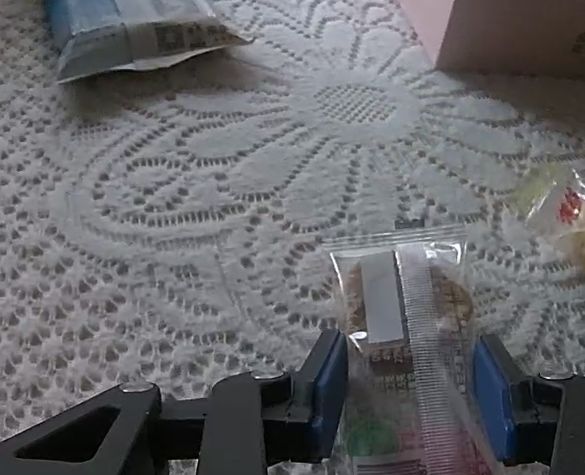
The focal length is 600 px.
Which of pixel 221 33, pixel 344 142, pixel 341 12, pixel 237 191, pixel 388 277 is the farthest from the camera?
pixel 341 12

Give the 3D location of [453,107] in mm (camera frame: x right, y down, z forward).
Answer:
(73, -60, 263)

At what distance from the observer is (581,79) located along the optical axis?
0.968 ft

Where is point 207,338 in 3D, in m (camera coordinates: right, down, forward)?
(-0.025, 0.029, 0.173)

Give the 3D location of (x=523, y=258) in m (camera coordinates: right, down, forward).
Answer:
(0.081, 0.008, 0.202)

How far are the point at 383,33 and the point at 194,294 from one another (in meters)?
0.190

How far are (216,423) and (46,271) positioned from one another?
0.122 m

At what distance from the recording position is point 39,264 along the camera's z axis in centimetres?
18.6

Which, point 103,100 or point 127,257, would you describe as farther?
point 103,100

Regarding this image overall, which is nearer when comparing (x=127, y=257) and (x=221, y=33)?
(x=127, y=257)

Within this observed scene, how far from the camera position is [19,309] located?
17.4cm

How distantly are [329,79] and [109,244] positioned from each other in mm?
131

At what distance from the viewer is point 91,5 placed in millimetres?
267

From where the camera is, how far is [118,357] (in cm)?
16.6

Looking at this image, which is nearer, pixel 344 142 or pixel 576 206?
pixel 576 206

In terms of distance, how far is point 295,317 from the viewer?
0.180 m

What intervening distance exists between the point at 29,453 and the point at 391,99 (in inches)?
8.78

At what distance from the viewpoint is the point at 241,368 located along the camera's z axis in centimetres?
16.7

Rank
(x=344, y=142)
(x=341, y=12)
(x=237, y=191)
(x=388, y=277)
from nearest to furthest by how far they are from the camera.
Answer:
1. (x=388, y=277)
2. (x=237, y=191)
3. (x=344, y=142)
4. (x=341, y=12)

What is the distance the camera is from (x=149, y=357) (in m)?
0.167

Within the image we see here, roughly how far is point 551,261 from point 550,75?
139mm

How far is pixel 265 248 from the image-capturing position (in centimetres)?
19.9

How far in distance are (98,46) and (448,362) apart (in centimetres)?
20.0
